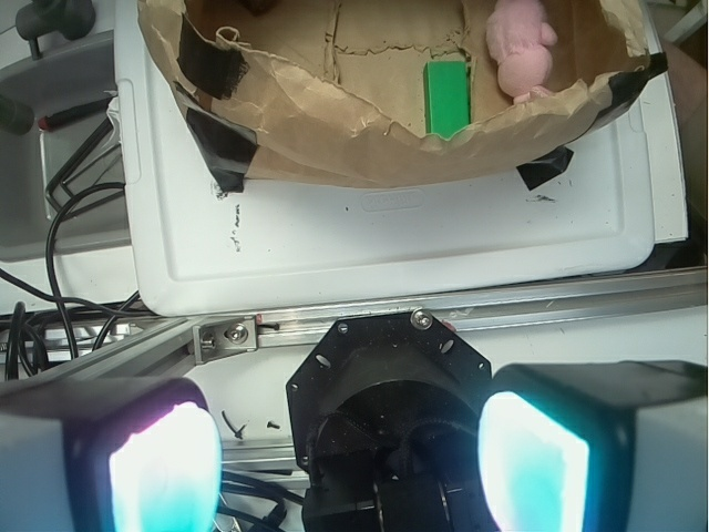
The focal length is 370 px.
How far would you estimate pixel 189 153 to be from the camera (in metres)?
0.272

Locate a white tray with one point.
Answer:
(388, 244)

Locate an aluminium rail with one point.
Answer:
(497,306)
